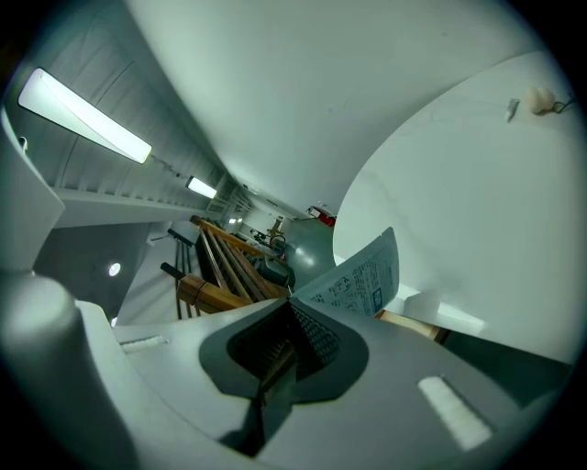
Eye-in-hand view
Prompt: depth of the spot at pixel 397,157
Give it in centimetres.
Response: 29.5 cm

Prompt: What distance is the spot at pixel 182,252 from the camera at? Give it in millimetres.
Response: 3466 mm

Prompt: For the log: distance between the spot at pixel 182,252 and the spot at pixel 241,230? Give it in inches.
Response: 77.3 in

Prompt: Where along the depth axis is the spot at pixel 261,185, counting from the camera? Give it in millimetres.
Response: 2495 mm

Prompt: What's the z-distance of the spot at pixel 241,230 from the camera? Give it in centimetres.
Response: 439.0 cm

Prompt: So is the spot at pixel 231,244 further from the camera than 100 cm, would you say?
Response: yes

